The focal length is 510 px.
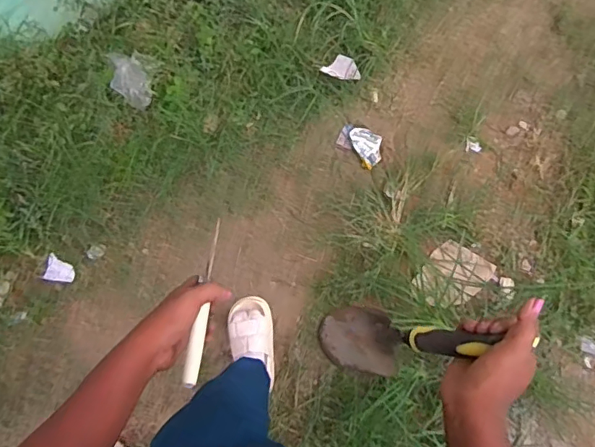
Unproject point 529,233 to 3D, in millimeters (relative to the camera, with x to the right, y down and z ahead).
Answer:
(605, 25, 1335)

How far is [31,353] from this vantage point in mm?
1259

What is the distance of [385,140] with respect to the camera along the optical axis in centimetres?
148.3

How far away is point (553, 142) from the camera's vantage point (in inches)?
56.47

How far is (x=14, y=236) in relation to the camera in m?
1.299

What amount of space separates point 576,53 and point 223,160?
1098 mm

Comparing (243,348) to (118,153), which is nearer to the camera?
(243,348)

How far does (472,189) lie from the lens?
141.0 centimetres

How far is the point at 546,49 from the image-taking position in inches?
61.45

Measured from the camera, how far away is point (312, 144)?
143.0cm

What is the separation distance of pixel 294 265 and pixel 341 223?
0.166m

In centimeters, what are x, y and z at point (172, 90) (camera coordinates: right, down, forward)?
(-36.2, -38.3, 148.1)

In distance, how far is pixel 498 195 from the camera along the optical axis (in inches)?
55.05

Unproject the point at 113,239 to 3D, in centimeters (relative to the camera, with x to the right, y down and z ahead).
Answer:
(-47.9, 4.0, 133.6)

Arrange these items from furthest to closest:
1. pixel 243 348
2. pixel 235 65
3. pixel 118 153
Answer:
1. pixel 235 65
2. pixel 118 153
3. pixel 243 348

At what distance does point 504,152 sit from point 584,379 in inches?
24.34

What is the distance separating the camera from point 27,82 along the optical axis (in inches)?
55.53

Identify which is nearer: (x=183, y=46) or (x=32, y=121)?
(x=32, y=121)

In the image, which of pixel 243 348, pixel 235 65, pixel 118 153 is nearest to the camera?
pixel 243 348

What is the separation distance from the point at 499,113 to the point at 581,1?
495mm

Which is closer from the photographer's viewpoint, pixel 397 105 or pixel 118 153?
pixel 118 153

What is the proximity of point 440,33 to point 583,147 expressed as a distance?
536mm

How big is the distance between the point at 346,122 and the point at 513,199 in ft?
1.663
